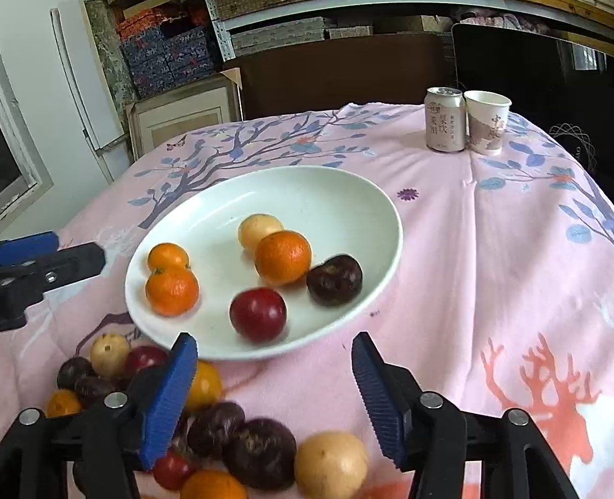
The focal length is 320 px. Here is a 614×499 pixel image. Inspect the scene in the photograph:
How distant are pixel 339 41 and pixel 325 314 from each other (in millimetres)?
1158

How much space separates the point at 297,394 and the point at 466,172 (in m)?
0.342

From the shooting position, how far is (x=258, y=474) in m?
0.135

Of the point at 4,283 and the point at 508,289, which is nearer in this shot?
the point at 4,283

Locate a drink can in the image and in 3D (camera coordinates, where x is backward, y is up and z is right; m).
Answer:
[446,120], at (-0.394, 0.184, 0.202)

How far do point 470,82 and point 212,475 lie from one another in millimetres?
1217

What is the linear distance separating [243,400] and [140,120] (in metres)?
1.562

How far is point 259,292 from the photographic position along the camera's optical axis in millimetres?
210

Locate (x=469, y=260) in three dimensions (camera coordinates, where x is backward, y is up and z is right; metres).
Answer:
(-0.251, -0.008, 0.143)

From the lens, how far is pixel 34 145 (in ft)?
3.032

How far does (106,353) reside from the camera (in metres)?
0.203

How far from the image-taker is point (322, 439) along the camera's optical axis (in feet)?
0.448

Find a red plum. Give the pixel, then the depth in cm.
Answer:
(259, 314), 20.3 cm

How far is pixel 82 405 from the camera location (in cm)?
17.0

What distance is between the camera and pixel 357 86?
1098 millimetres

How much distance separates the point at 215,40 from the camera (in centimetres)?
116.1

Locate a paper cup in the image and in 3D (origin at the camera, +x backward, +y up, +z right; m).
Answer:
(487,122), at (-0.368, 0.178, 0.258)

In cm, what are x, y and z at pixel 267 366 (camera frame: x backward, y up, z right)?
(-20.9, -8.2, -2.6)

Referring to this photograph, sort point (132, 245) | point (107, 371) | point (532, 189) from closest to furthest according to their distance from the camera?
1. point (107, 371)
2. point (532, 189)
3. point (132, 245)
